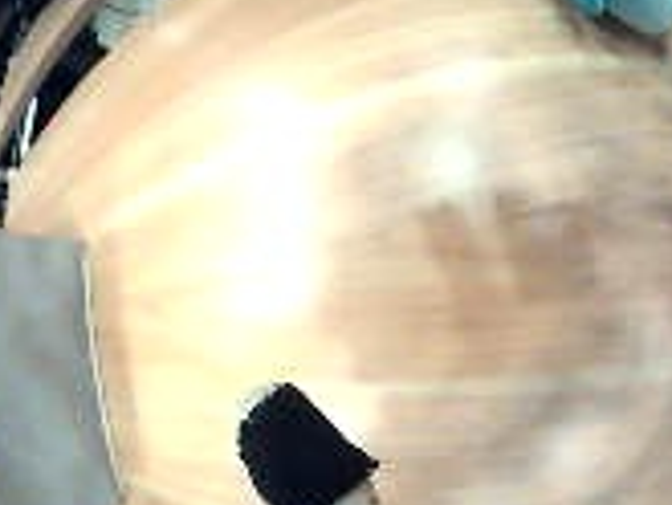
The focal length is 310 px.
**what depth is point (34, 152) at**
About 400 mm.

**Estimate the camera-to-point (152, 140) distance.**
Approximately 247 mm.

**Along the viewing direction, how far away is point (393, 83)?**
Looks like 175 mm.

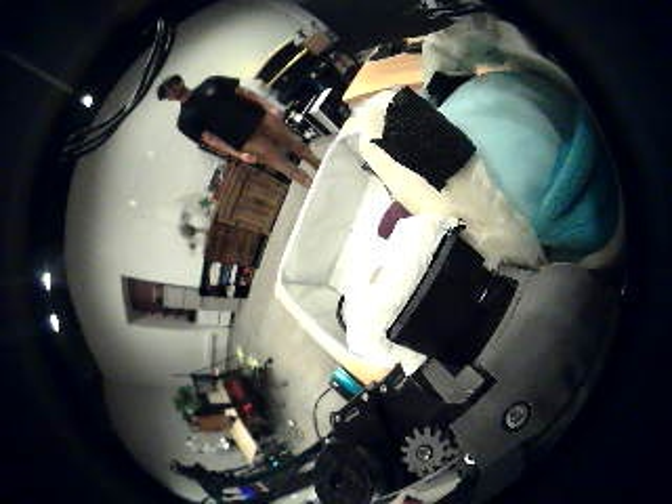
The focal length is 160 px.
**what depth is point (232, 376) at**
About 1350 mm.

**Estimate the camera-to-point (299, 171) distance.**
Approximately 1427 mm.

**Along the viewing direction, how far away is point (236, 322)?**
Looks like 2576 mm.

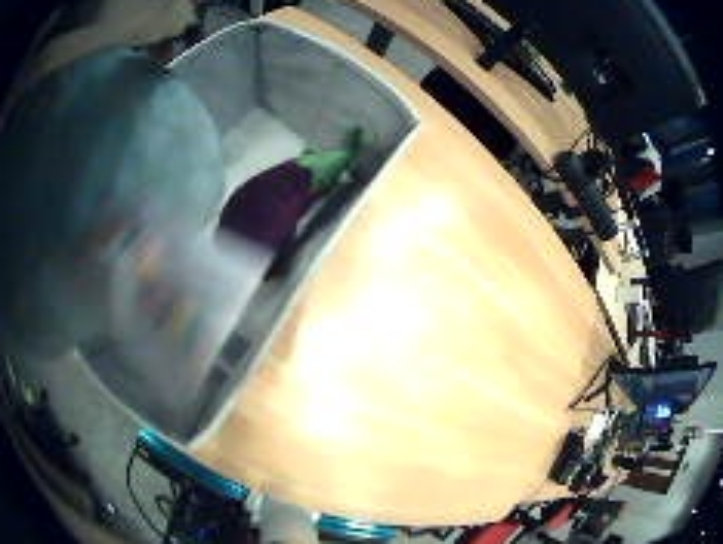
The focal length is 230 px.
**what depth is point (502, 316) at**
About 387 mm.

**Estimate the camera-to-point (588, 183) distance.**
Approximately 354 mm.

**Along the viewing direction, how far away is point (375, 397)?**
Looks like 312 mm.

